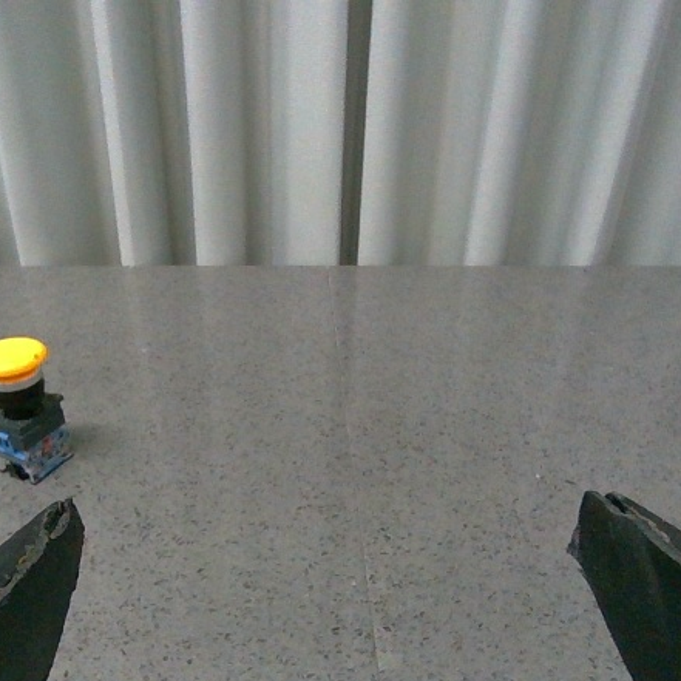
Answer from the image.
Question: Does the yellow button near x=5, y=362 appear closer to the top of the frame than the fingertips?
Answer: yes

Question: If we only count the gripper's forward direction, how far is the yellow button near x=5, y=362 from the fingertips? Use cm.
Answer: approximately 20.5 centimeters

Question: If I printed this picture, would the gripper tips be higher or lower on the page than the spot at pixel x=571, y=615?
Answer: higher

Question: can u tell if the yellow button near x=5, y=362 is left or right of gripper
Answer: left

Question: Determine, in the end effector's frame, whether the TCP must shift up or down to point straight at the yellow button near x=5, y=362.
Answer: down

